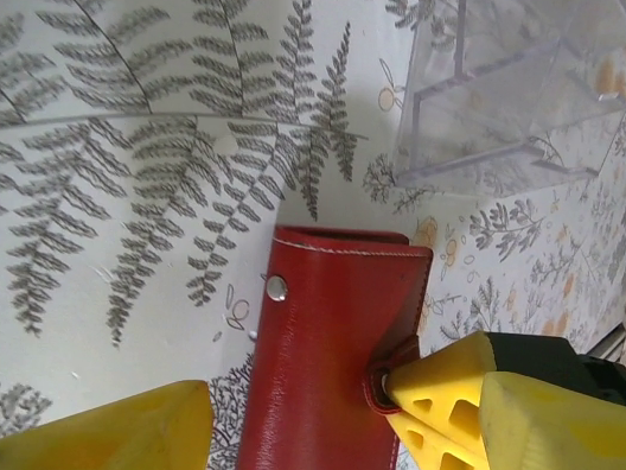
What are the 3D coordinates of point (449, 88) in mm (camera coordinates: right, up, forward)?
(56, 60, 186)

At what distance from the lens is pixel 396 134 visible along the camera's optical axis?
170mm

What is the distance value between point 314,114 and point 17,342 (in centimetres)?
9.4

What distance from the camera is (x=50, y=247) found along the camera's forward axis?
0.317ft

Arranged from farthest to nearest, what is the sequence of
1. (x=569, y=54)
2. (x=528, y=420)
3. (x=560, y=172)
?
(x=560, y=172), (x=569, y=54), (x=528, y=420)

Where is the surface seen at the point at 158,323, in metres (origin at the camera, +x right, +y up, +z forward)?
(-0.039, -0.022, 0.118)

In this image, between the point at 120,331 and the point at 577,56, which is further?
the point at 577,56

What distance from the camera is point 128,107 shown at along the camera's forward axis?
10.2 centimetres

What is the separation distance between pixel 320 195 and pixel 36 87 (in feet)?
0.271

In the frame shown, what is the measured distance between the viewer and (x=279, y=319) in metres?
0.136

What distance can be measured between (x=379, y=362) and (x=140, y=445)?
4.02 inches

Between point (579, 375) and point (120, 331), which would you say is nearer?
point (120, 331)

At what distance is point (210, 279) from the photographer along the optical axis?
126 millimetres

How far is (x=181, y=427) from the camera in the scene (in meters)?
0.081

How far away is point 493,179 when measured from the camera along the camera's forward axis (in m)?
0.235

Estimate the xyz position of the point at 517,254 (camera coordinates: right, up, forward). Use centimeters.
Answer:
(12.8, -1.2, 28.2)

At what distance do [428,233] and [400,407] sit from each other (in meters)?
0.078

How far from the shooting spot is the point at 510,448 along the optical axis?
77mm

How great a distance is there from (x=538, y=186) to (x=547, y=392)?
0.780 ft

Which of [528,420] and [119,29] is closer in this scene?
[528,420]

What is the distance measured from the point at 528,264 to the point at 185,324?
0.249m

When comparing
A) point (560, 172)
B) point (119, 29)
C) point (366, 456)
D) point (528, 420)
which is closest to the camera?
point (528, 420)

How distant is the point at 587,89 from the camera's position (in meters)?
0.314
